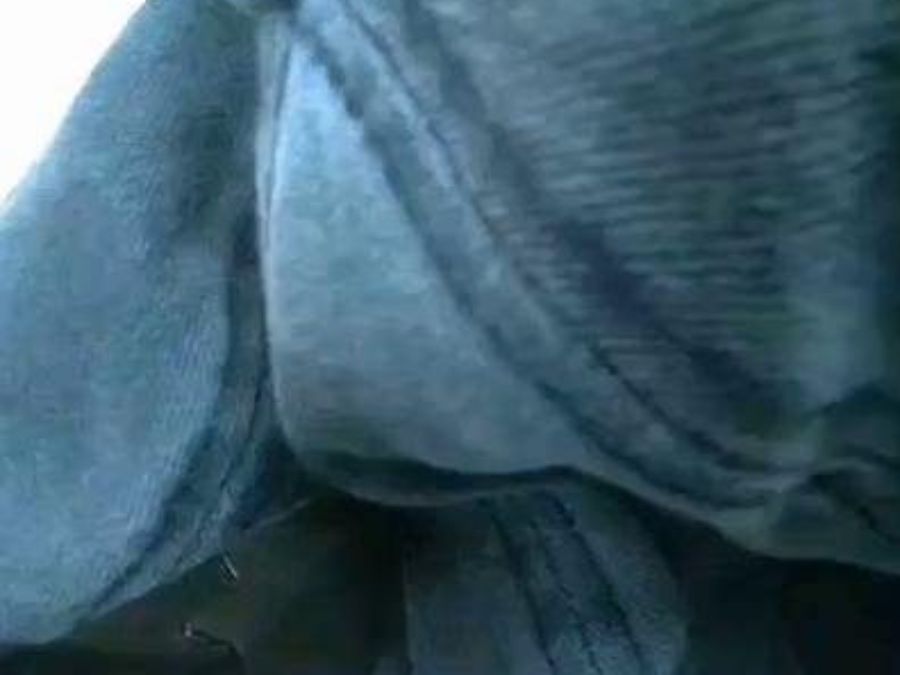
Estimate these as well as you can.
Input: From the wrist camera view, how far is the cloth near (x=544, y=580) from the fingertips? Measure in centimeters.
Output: 1.9 centimeters.
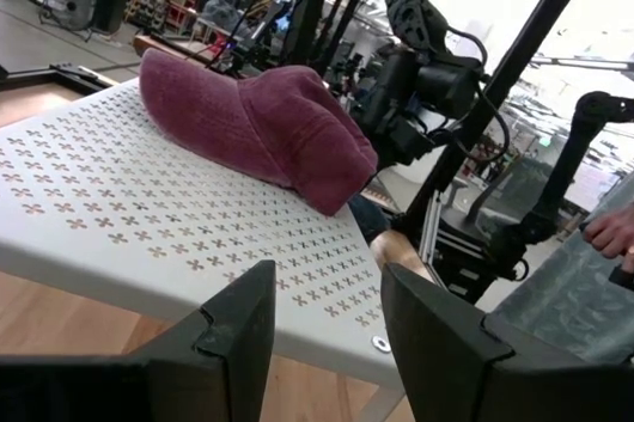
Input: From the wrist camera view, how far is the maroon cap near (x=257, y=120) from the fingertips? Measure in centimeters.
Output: 20.7 centimeters.
